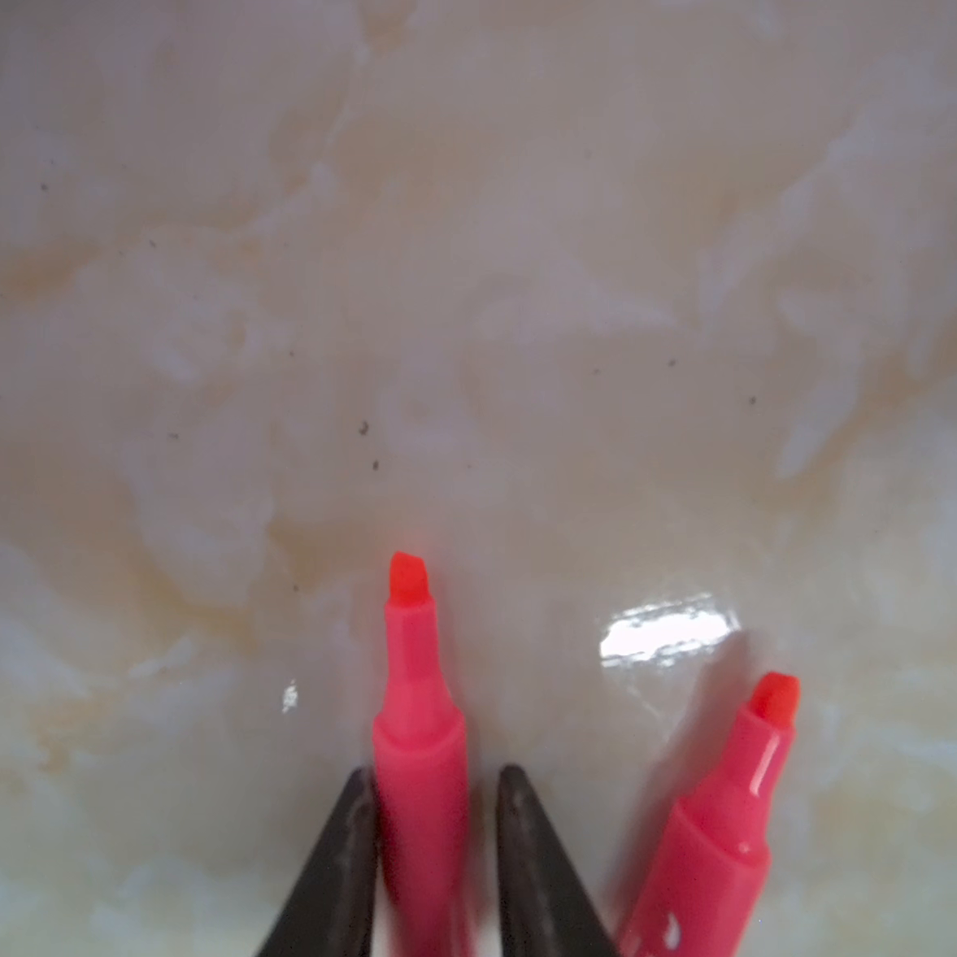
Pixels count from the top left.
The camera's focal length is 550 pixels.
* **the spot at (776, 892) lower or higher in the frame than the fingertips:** lower
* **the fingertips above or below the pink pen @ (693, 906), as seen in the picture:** above
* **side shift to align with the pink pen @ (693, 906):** right: 4 cm
